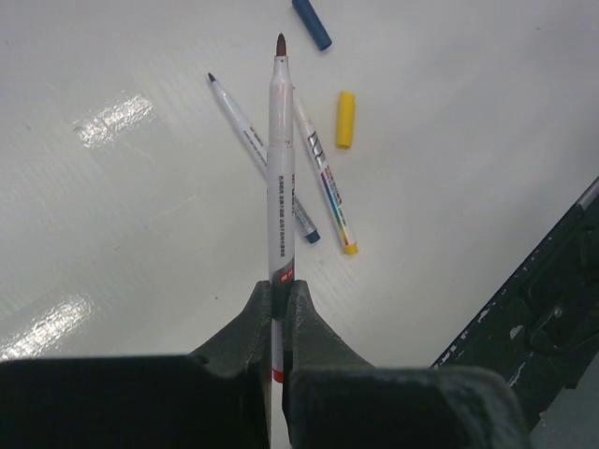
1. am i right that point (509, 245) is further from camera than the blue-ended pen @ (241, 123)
yes
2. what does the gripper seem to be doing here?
picking up or moving a marker
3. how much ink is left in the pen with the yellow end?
i can't tell how much ink is left from a photo.
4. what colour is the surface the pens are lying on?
it's a pale grey or white.
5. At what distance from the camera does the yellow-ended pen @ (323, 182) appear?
Its depth is about 26.4 centimeters.
